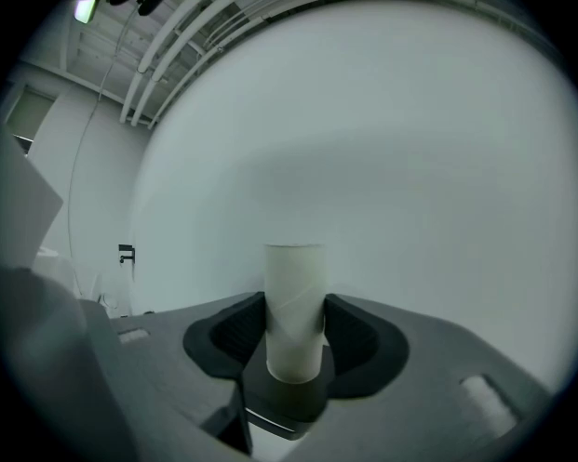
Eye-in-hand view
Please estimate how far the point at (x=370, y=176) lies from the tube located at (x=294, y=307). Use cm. Approx. 14.2 cm
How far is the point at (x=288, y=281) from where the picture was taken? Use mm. Approx. 92 mm
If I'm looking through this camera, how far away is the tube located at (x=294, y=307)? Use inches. Approx. 3.7 in
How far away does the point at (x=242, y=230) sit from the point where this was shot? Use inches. Approx. 7.7 in
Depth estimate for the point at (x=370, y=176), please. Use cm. Approx. 12.8 cm
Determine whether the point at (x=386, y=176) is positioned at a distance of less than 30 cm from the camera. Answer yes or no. Yes
